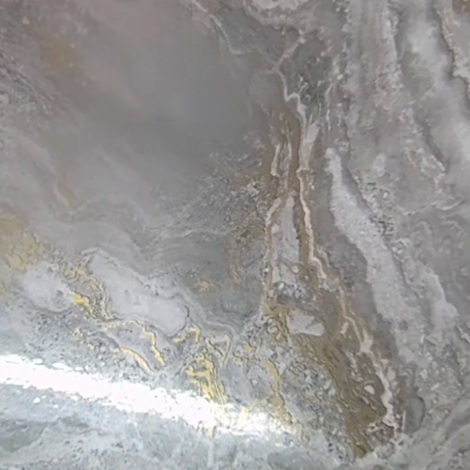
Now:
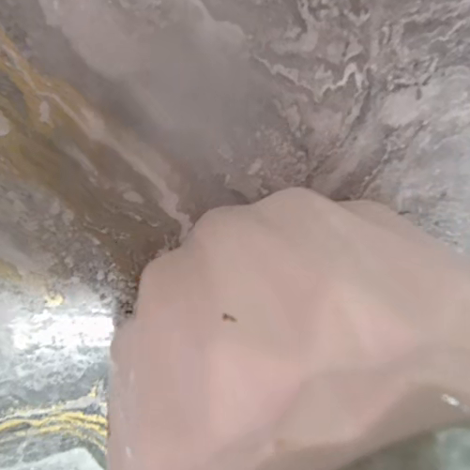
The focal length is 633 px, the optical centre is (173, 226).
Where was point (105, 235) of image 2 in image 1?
[346, 408]
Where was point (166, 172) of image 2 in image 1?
[391, 379]
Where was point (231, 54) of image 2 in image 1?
[446, 322]
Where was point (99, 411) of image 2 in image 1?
out of view
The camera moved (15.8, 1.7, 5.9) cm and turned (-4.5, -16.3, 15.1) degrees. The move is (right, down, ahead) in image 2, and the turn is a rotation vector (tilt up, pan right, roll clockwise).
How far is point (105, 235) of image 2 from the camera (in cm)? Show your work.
Same point in image 1: (346, 408)
Lens distortion: small, but non-square pixels can throw off triangulation
Depth by eye ≈ 15.3 cm
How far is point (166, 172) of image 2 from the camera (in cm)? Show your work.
Same point in image 1: (391, 379)
Lens distortion: small, but non-square pixels can throw off triangulation
Depth by eye ≈ 15.0 cm
